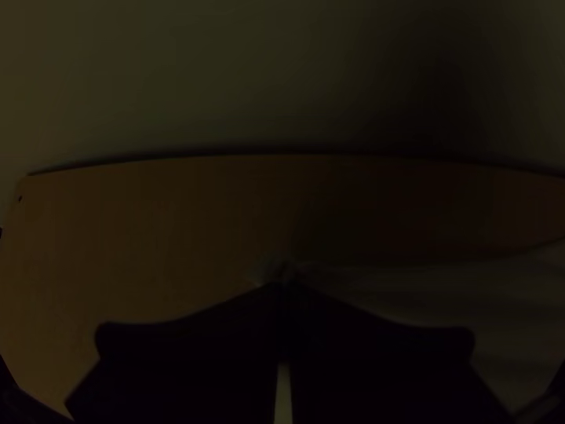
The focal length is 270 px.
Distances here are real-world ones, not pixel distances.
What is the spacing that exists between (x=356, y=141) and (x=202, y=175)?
122 mm

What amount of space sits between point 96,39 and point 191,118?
3.78 inches

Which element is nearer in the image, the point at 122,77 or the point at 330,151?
the point at 122,77

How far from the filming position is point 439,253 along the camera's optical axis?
0.493 feet

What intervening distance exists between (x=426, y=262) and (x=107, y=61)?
0.787ft

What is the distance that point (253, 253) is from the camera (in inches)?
6.15

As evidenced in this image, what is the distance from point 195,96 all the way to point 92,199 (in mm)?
115

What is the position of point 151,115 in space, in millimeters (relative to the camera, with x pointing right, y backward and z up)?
(-99, -179, 73)

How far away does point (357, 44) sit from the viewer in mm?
135

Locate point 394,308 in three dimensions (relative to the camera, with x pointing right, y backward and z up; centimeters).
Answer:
(5.8, -12.6, -5.0)

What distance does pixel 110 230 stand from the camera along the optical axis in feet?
0.545

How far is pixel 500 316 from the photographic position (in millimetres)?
116

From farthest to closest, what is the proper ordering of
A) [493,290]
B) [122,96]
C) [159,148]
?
[159,148] > [122,96] > [493,290]

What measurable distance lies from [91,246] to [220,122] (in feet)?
0.439

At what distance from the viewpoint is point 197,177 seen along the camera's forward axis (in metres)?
0.180

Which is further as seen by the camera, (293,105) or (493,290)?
(293,105)

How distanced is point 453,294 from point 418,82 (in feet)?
0.454

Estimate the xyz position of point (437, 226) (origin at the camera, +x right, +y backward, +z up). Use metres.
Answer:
(0.102, -0.158, -0.009)

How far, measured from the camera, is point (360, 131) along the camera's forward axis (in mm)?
198

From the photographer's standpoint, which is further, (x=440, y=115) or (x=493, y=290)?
(x=440, y=115)

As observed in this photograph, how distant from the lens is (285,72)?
156 mm

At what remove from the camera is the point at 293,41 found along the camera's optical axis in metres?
0.136

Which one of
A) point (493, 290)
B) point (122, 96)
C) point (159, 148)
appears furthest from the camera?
point (159, 148)
